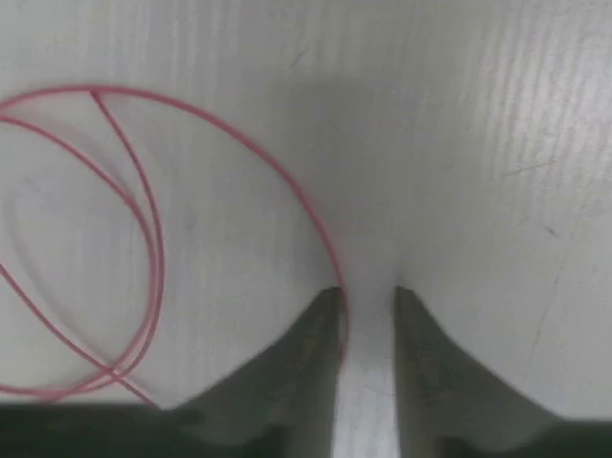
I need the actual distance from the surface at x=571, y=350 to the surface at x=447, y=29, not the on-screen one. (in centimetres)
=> The Euclidean distance from the surface at x=571, y=350 to the surface at x=447, y=29 measures 8.3 centimeters.
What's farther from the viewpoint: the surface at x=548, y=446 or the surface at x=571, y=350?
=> Between the surface at x=548, y=446 and the surface at x=571, y=350, the more distant from the lens is the surface at x=571, y=350.
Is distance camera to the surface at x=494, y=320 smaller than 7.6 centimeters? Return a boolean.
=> false
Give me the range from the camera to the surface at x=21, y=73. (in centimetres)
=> The distance from the camera to the surface at x=21, y=73 comes out to 14.7 centimeters.
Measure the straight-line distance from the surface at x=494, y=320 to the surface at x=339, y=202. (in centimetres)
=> The vector from the surface at x=494, y=320 to the surface at x=339, y=202 has a length of 4.8 centimeters.
